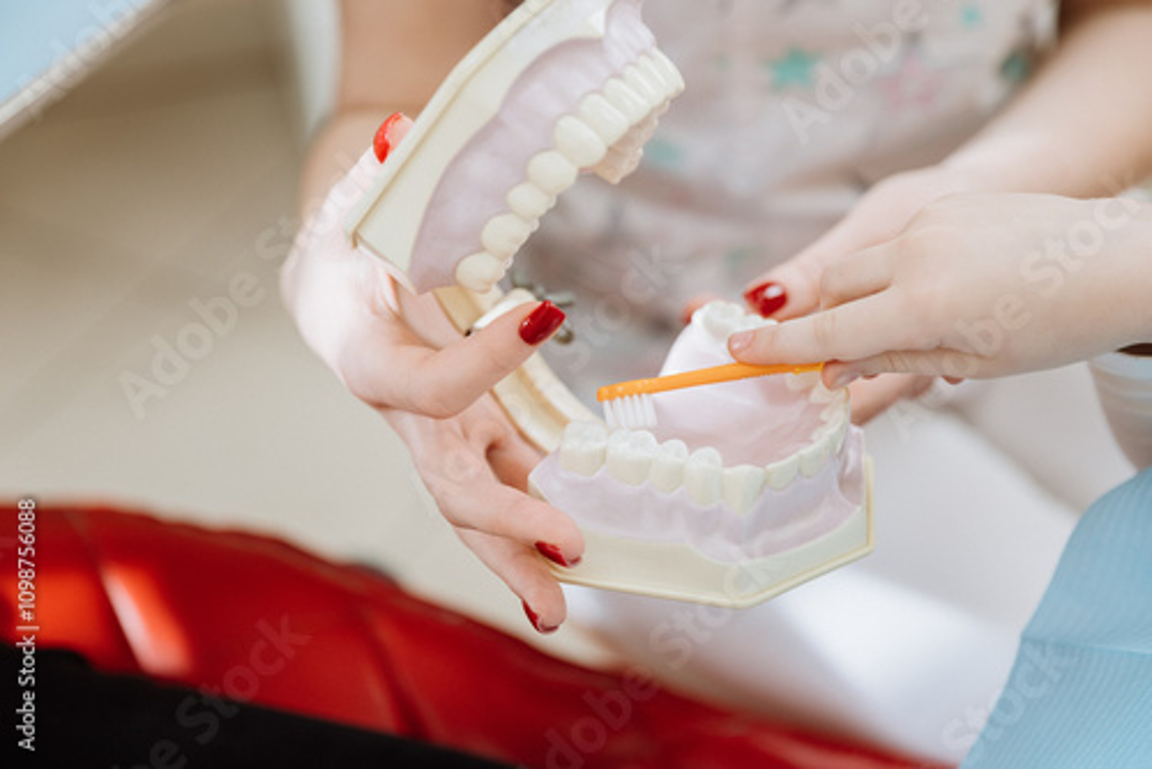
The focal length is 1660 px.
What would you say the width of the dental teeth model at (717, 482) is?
Roughly 0.10 meters.

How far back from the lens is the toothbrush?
Around 0.53 meters.

